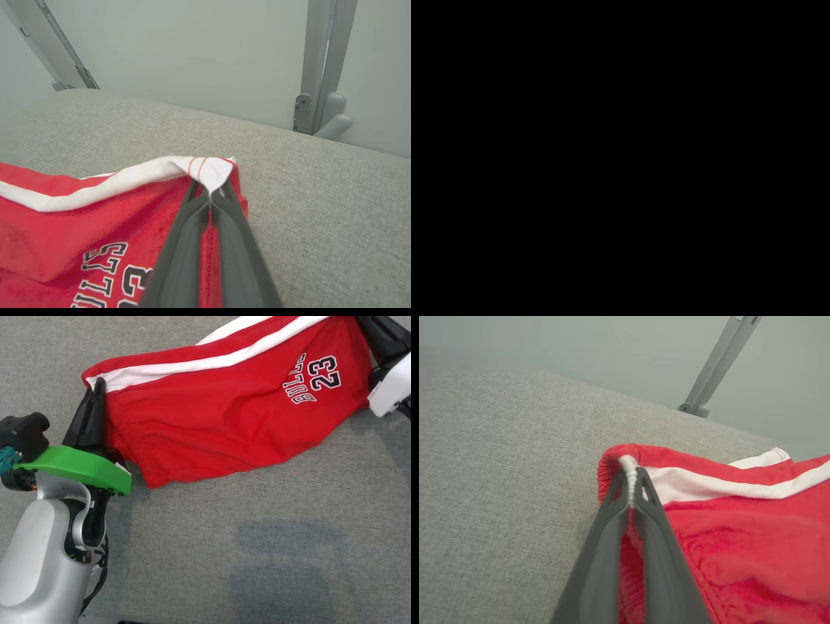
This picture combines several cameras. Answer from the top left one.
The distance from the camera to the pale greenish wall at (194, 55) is 0.567 metres.
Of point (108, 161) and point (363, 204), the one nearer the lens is point (363, 204).
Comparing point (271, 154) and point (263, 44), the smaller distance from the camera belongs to point (271, 154).
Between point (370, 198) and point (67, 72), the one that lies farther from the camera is point (67, 72).
